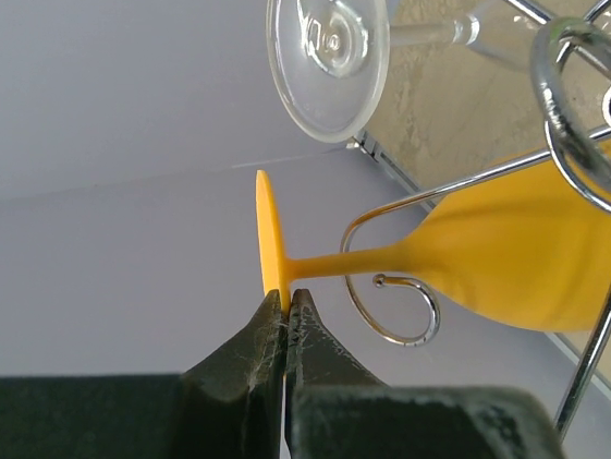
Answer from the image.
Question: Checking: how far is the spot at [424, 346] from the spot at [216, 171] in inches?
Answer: 14.6

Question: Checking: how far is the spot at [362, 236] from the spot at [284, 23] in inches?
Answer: 17.5

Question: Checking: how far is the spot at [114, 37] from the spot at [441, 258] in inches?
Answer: 16.9

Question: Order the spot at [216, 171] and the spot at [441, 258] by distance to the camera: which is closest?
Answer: spot at [441, 258]

